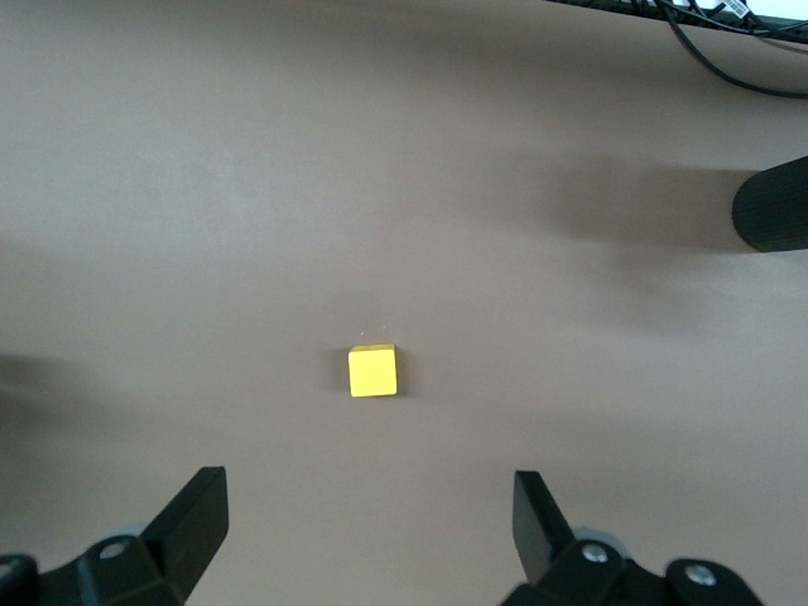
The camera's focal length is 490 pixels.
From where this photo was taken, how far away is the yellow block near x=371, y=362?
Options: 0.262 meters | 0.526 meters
0.526 meters
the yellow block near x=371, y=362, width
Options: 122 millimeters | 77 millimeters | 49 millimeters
49 millimeters
